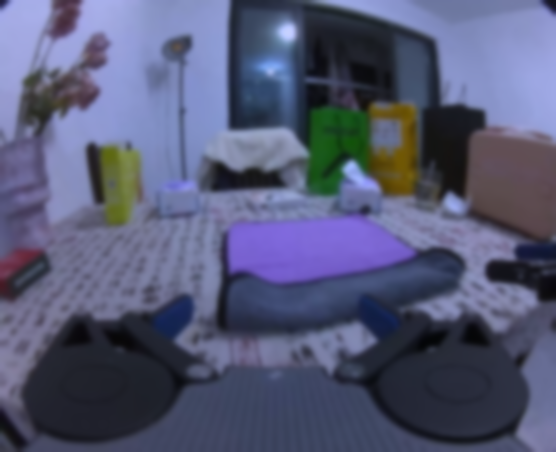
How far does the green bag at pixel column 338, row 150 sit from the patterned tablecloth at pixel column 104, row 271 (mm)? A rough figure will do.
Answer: Around 682 mm, point to point.
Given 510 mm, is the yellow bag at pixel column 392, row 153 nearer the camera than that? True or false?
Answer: False.
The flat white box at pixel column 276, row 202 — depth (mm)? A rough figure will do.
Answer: Around 616 mm.
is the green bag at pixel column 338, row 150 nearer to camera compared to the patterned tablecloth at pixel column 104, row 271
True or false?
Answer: False.
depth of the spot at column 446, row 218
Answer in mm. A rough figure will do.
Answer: 541 mm.
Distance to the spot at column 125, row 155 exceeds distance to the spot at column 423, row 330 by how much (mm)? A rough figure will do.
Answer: About 440 mm.
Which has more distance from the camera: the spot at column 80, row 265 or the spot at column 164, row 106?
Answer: The spot at column 164, row 106 is further away.
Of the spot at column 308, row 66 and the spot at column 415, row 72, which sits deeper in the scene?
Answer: The spot at column 308, row 66, it's more distant.
